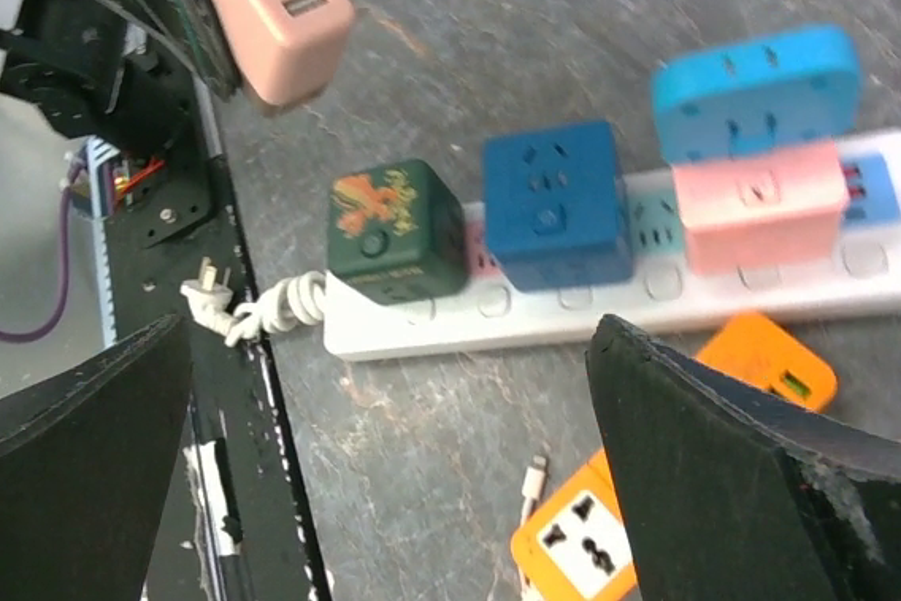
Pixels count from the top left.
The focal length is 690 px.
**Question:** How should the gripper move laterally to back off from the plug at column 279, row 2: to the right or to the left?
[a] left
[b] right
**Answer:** b

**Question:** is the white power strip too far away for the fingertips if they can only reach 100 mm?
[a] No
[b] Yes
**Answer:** b

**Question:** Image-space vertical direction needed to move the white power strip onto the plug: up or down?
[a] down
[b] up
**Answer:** b

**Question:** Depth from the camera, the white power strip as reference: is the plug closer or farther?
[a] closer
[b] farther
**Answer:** a

